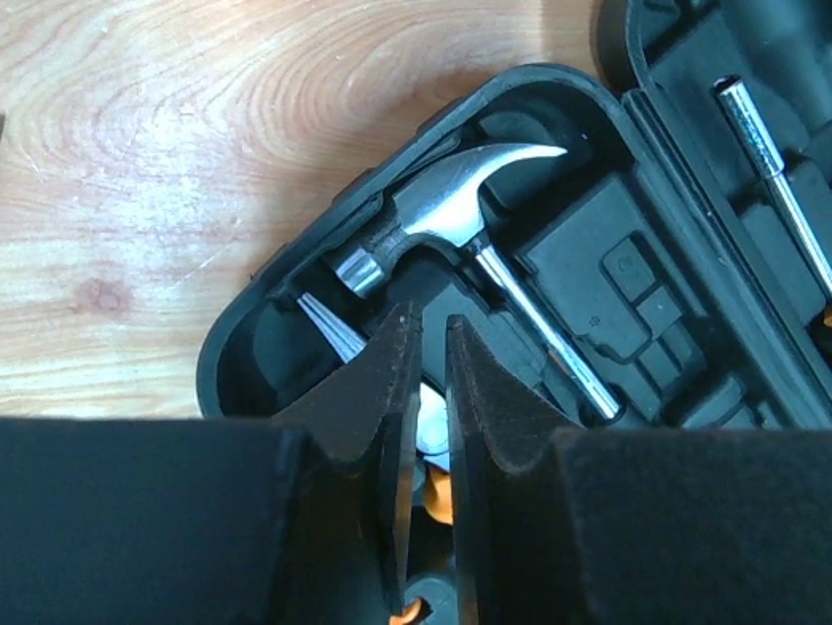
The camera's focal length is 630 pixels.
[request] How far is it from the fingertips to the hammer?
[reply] around 39 millimeters
